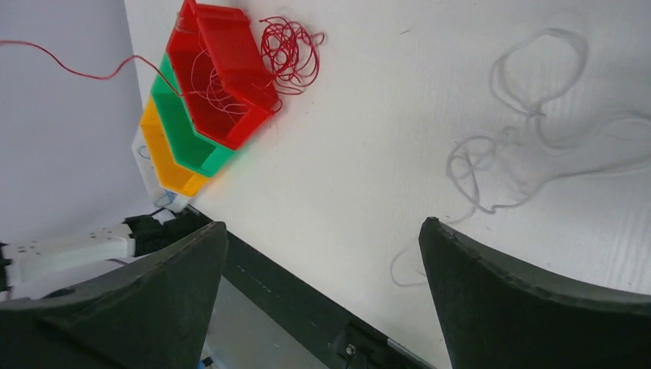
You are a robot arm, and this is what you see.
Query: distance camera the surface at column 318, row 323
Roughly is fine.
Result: 52 centimeters
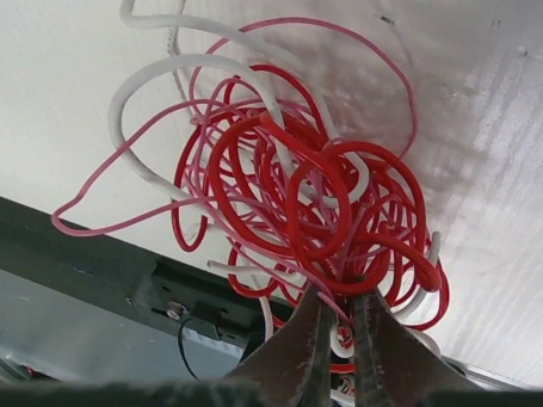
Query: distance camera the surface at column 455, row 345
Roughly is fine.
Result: 25 centimeters
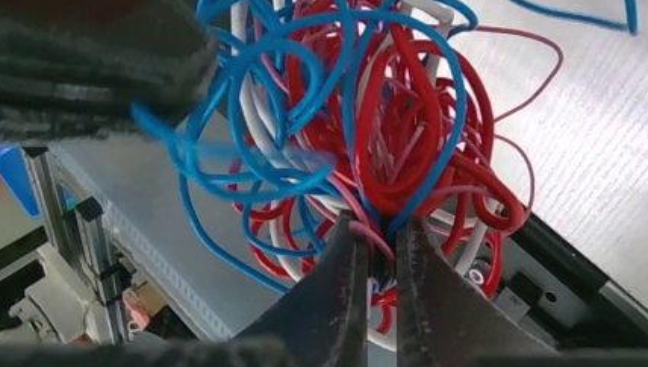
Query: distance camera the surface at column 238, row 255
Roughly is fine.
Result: 61 centimeters
